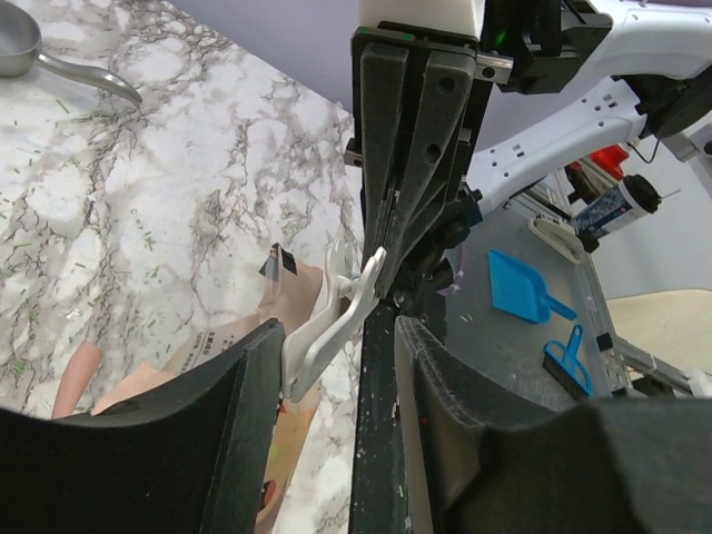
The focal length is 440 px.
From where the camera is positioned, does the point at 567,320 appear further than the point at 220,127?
Yes

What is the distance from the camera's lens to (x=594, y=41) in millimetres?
302

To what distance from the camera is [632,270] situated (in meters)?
1.860

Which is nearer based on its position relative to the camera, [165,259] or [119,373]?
[119,373]

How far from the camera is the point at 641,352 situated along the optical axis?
32.34 inches

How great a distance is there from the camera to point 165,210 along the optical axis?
44.5cm

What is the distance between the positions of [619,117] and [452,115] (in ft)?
1.152

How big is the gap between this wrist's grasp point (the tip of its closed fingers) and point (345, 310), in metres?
0.032

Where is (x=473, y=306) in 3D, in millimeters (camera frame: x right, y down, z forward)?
(170, 50, 654)

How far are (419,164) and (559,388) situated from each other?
0.579 metres

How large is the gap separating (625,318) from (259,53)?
140.8 centimetres

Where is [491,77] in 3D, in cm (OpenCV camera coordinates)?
(6.4, -9.5, 21.0)

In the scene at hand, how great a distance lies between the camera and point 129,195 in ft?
1.417

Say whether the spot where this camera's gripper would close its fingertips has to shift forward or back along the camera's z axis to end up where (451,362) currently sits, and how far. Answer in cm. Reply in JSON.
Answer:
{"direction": "back", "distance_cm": 4.8}

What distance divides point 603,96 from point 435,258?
0.264m

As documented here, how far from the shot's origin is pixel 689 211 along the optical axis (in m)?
1.732

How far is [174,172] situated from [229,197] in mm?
64

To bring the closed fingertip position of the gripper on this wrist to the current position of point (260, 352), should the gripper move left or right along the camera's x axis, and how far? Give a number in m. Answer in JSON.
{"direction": "left", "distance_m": 0.018}

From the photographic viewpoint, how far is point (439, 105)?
20.3cm

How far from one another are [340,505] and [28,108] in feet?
1.572

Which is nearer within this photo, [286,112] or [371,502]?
[371,502]

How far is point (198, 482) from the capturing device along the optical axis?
0.066m

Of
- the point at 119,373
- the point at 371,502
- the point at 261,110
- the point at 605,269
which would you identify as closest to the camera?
the point at 119,373

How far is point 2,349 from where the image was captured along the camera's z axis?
1.027 ft

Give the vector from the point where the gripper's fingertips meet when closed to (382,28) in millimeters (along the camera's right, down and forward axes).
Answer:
(18, -135, 57)

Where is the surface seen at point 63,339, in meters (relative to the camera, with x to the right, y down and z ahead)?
(-0.232, 0.052, 0.337)

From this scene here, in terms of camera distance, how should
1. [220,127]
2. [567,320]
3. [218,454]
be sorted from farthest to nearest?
[567,320], [220,127], [218,454]
